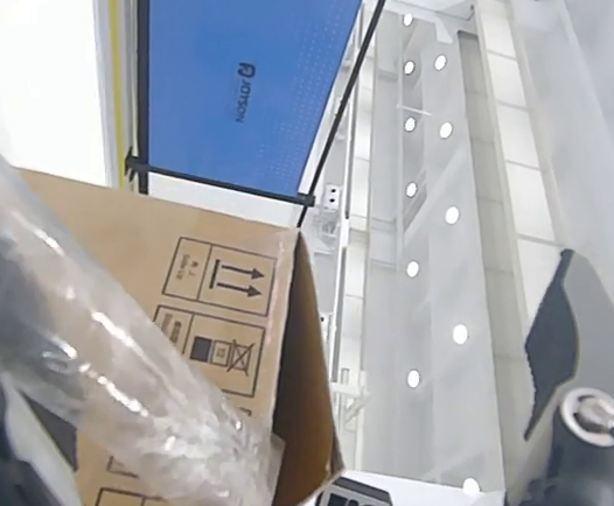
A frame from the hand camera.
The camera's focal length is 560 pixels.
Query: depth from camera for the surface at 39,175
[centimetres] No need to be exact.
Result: Approximately 27 cm.
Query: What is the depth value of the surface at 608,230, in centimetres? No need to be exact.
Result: Approximately 525 cm.
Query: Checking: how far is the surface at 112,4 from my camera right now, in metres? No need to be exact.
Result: Approximately 2.30 m.
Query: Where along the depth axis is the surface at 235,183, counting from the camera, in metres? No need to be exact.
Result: Approximately 3.36 m.
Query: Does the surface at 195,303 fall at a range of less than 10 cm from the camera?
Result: No.
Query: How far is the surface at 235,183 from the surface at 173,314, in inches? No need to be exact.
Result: Approximately 125 in.
